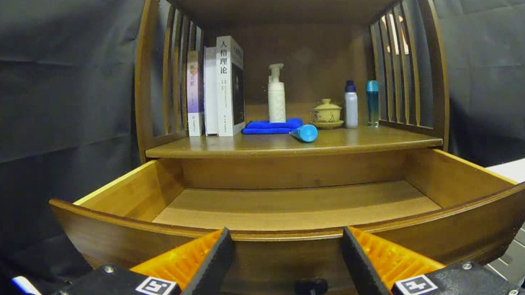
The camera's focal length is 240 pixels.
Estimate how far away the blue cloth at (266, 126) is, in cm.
57.2
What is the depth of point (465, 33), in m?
0.891
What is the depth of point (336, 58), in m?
0.679
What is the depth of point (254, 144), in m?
0.416
